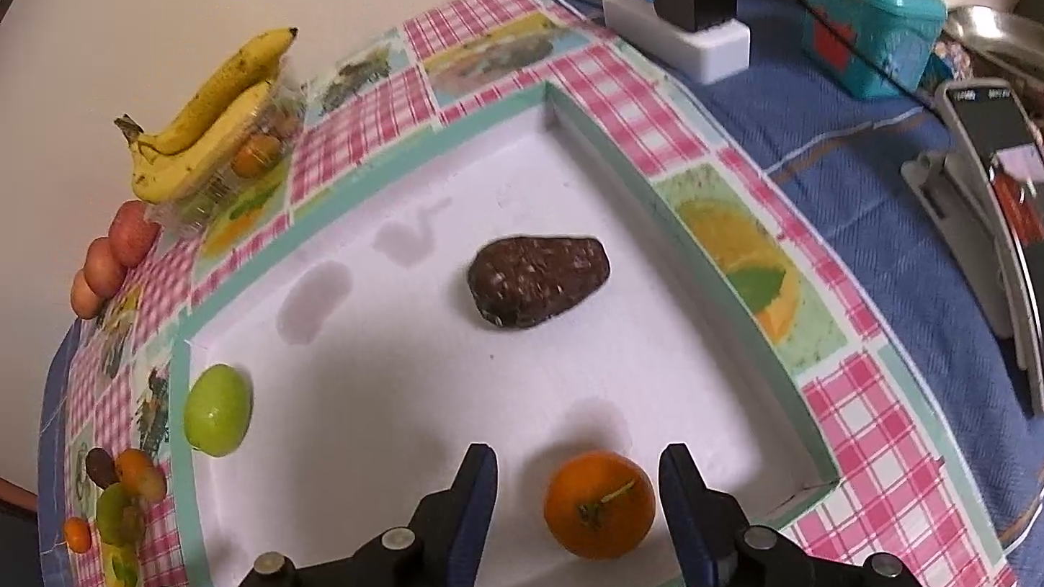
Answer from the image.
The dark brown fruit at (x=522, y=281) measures 0.03 metres across.
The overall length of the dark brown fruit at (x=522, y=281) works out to 0.05 metres.
